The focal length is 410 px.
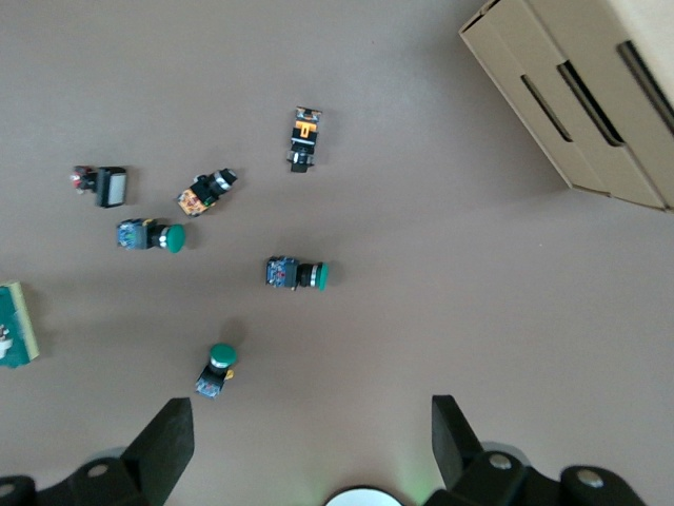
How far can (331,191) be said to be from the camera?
529 mm

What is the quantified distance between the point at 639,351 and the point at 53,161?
852mm

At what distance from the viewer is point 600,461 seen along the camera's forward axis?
25.26 inches

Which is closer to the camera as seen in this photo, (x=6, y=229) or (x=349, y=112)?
(x=349, y=112)

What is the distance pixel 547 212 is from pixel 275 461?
55.7cm

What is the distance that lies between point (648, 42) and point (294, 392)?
566 millimetres

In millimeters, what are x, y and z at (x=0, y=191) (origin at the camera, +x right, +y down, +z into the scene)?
(-453, -85, 540)

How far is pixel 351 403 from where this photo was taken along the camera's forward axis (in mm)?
623

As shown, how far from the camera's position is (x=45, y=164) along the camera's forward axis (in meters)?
0.53

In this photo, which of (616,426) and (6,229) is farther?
(616,426)

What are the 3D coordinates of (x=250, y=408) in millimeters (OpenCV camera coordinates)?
(-139, 239, 631)

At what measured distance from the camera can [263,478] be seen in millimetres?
670

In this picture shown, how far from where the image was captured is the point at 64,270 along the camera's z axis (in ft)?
1.87

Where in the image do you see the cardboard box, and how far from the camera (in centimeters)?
(589, 95), 33.6 centimeters

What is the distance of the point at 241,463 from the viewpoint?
662mm

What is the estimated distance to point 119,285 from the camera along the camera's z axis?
0.58 metres

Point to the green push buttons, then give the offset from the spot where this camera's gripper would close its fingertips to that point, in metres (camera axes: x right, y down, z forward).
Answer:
(297, 274), offset (-0.045, -0.033, 0.376)

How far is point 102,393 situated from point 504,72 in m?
0.71

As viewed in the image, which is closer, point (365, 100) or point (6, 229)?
point (365, 100)
